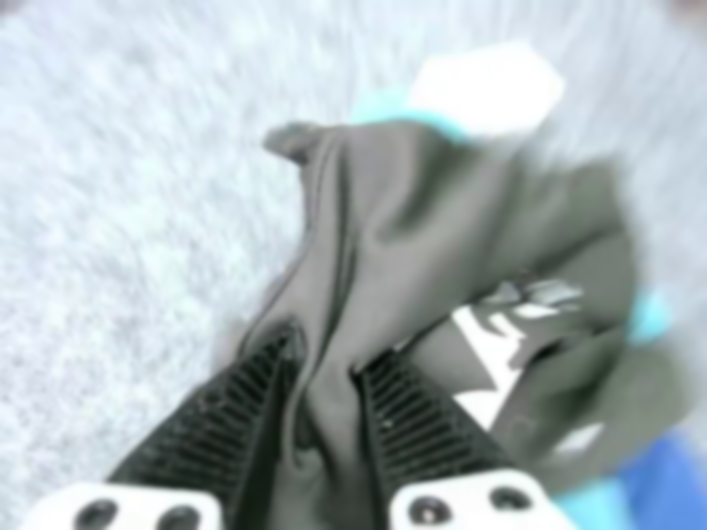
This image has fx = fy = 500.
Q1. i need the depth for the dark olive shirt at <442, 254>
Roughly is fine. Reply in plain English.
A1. Roughly 12 centimetres from the viewpoint.

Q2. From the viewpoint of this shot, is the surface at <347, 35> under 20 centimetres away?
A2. nope

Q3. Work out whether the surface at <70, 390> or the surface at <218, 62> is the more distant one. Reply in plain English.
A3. The surface at <218, 62> is the more distant one.

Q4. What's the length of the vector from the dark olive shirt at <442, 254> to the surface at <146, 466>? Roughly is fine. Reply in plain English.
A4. Around 8 centimetres.

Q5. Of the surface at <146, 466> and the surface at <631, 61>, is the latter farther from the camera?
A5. yep

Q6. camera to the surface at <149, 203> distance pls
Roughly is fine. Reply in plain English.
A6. Approximately 27 centimetres.

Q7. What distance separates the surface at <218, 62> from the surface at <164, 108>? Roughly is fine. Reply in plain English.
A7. It's about 4 centimetres.

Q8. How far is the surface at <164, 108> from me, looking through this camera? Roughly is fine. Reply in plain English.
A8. Somewhere near 28 centimetres.

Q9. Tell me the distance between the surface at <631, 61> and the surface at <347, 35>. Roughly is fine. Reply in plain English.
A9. That's roughly 16 centimetres.

